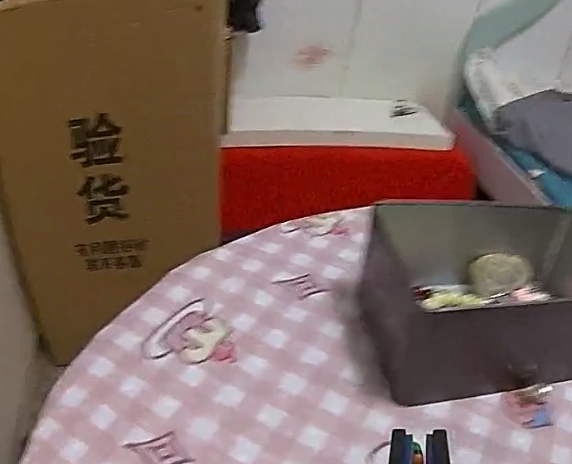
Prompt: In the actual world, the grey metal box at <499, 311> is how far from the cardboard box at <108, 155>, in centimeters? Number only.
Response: 83.9

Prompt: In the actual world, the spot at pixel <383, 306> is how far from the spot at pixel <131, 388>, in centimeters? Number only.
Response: 14.2

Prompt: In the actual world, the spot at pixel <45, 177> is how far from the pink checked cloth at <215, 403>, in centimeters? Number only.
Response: 81.9

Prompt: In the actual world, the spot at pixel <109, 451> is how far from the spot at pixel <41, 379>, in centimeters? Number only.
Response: 104.4

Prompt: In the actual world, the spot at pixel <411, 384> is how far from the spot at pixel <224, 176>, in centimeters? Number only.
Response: 116.4

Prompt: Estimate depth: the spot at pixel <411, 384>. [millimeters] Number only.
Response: 241

